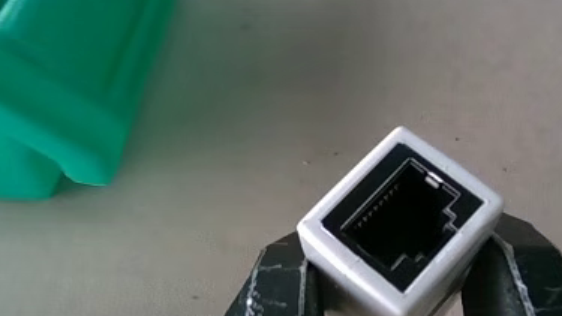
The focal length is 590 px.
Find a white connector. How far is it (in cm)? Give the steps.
Position in the image: (397, 232)
Opposite edges: (333, 315), (455, 163)
Apparent size = √((455 - 333)² + (315 - 163)²) = 195 px
True size ≈ 3.0 cm
Distance from the camera = focal length × true size / apparent size = 590 × 3.0 / 195 = 9.1 cm
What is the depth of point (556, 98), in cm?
14.9
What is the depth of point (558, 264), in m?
0.080
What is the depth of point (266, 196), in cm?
13.3
